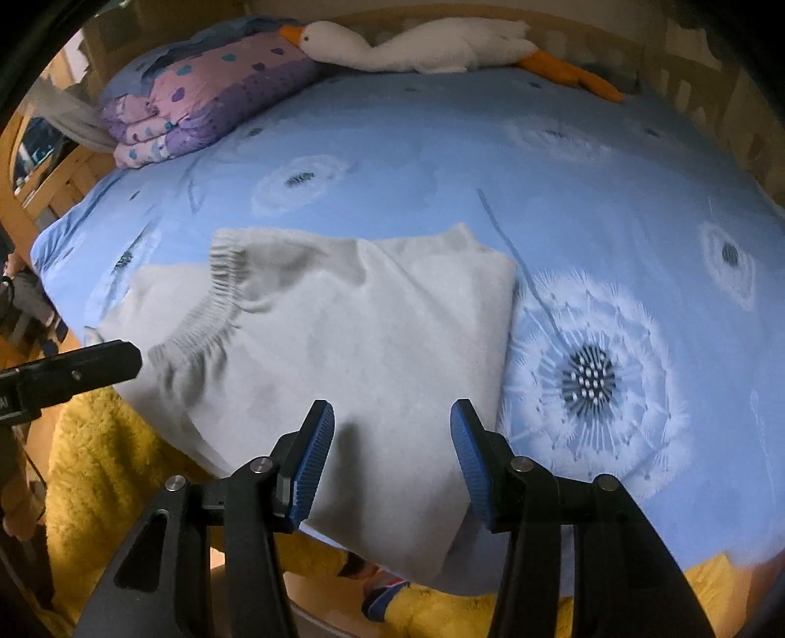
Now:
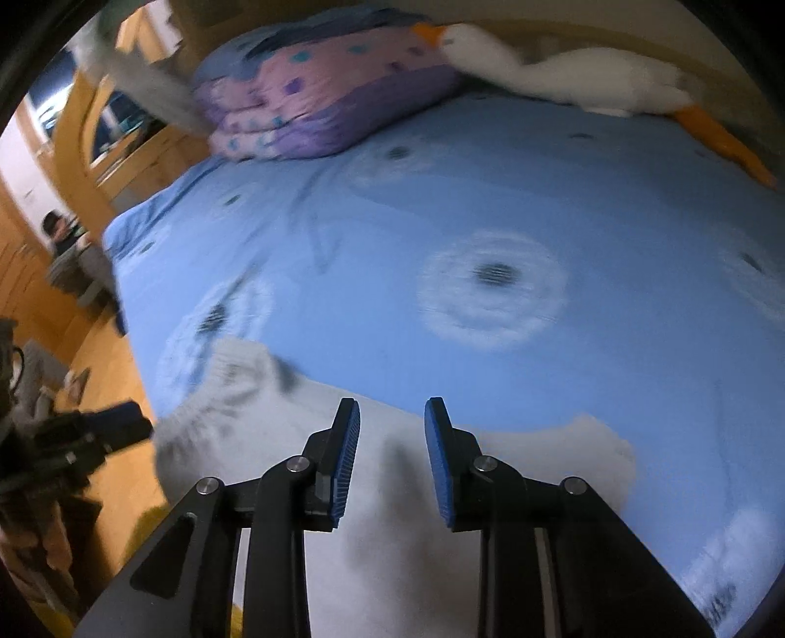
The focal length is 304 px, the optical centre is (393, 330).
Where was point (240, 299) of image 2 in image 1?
[141, 244]
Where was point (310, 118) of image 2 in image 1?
[190, 118]
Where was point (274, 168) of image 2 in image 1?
[165, 165]
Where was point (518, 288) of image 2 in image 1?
[310, 181]
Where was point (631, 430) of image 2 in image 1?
[387, 229]
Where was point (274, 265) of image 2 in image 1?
[163, 218]
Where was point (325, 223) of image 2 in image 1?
[198, 186]
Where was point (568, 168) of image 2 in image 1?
[379, 111]
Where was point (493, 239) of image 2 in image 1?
[302, 162]
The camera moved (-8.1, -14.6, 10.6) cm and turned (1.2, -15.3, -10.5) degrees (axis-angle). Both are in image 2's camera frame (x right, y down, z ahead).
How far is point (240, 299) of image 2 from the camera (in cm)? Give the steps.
Same point in image 1: (141, 244)
Lens distortion: too large to triangulate
Depth ~ 31.4 cm
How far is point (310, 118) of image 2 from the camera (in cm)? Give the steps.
Same point in image 1: (190, 118)
Lens distortion: too large to triangulate
Depth ~ 44.1 cm
